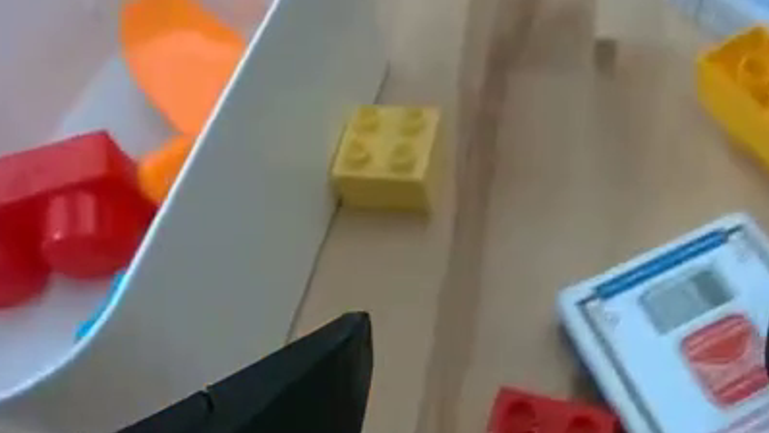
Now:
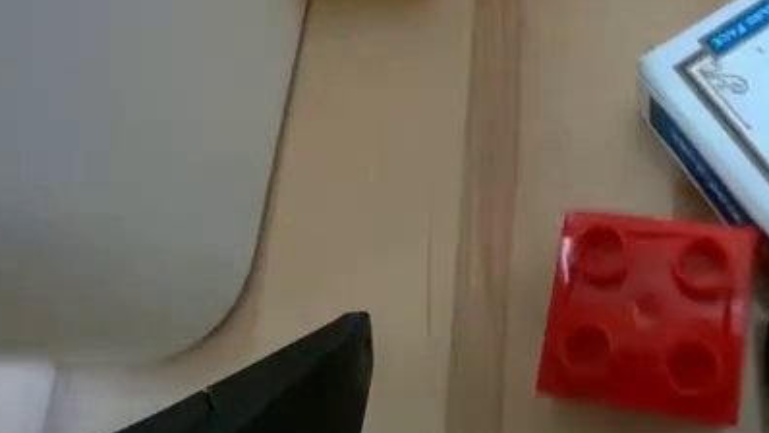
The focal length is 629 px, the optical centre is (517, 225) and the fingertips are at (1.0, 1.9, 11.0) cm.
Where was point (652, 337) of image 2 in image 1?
out of view
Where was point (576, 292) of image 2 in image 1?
out of view
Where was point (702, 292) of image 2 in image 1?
out of view
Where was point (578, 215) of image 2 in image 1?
[507, 390]
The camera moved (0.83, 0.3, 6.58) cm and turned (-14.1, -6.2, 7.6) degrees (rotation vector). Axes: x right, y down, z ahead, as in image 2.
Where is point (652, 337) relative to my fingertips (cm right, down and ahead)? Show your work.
Same point in image 1: out of view, so can't triangulate
Depth by eye ≈ 10.1 cm
Right of the camera = (x - centre x) * depth / focal length = (652 - 517) * 10.1 / 629 = 2.2 cm
Down from the camera = (y - centre y) * depth / focal length = (337 - 225) * 10.1 / 629 = 1.8 cm
Offset = (right, down, depth) - fingertips = (2.2, 1.8, 10.1) - (1.0, 1.9, 11.0) = (1.2, -0.1, -0.9) cm
Is that point where the fingertips would close? yes
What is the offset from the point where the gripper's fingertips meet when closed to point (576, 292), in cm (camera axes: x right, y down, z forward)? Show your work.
Same point in image 1: out of view, so can't triangulate
Depth by eye ≈ 10.5 cm
Right of the camera = (x - centre x) * depth / focal length = (576 - 517) * 10.5 / 629 = 1.0 cm
Down from the camera = (y - centre y) * depth / focal length = (292 - 225) * 10.5 / 629 = 1.1 cm
Offset = (right, down, depth) - fingertips = (1.0, 1.1, 10.5) - (1.0, 1.9, 11.0) = (0.0, -0.8, -0.5) cm
Is that point where the fingertips would close? yes
